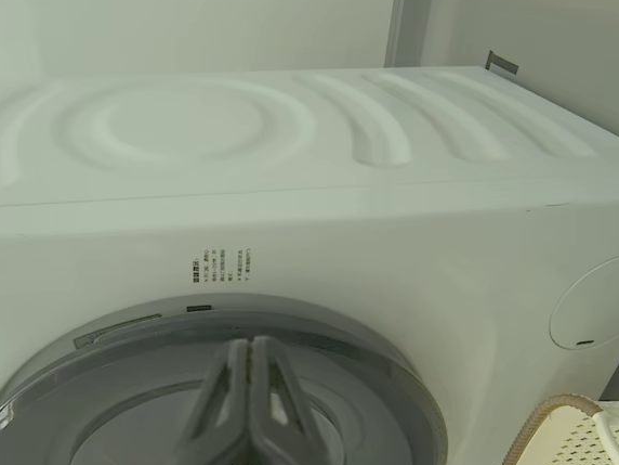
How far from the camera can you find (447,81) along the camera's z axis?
755 mm

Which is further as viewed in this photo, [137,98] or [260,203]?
[137,98]

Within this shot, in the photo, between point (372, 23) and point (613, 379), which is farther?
point (372, 23)

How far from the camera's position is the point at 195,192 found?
0.420m

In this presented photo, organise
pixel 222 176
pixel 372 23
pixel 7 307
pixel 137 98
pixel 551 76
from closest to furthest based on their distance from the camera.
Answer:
pixel 7 307, pixel 222 176, pixel 137 98, pixel 551 76, pixel 372 23

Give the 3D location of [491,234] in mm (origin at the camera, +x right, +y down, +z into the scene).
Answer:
(144, 3, 447)

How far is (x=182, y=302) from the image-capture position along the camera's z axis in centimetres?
42.0

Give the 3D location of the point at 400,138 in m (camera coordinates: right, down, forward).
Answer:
(0.089, -0.092, 0.559)

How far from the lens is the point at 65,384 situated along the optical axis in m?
0.392

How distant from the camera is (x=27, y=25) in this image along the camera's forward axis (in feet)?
2.830

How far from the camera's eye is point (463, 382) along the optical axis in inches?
21.17

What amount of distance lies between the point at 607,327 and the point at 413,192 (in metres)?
0.255

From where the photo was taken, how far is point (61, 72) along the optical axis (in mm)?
904

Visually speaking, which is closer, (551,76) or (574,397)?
(574,397)

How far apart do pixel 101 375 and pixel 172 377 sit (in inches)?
2.23

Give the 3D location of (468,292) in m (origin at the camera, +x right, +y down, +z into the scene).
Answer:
(0.135, 0.052, 0.475)

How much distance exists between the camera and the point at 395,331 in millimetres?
481

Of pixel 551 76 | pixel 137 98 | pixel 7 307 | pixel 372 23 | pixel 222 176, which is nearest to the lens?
pixel 7 307

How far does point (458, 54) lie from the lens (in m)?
0.943

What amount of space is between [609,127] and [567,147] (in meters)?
0.103

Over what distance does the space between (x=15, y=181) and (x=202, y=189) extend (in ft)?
0.505

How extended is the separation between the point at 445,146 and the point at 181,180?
261 mm

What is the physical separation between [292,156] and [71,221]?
205 millimetres
